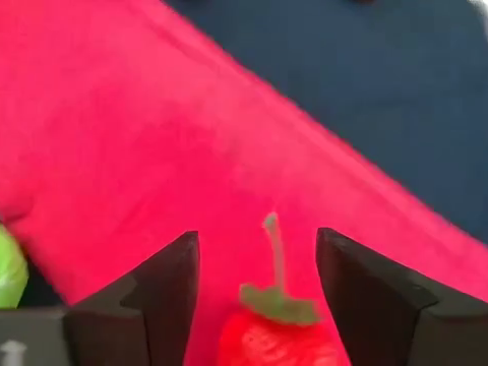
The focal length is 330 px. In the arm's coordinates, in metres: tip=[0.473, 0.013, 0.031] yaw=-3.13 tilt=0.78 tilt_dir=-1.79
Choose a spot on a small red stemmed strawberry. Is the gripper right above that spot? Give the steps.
Small red stemmed strawberry: at (279, 330)
Going straight down, the gripper lands at: (240, 256)
Offset right in the image ≈ 0.014 m
Offset up in the image ≈ -0.027 m
Image right, in the arm's axes = (cos(yaw), sin(yaw)) = (cos(-3.13), sin(-3.13)) = (-1.000, -0.012)
Image up, in the arm's axes = (-sin(yaw), cos(yaw)) = (0.012, -1.000)
Move = offset right × image right + offset up × image up = 0.014 × (-1.000, -0.012) + (-0.027) × (0.012, -1.000) = (-0.014, 0.027) m
Goal = tip + move = (0.473, 0.013) + (-0.014, 0.027) = (0.459, 0.040) m
Length of the move = √((-0.014)² + 0.027²) = 0.030 m
Lined up (within 0.02 m)? 0.030 ≥ 0.02, so no
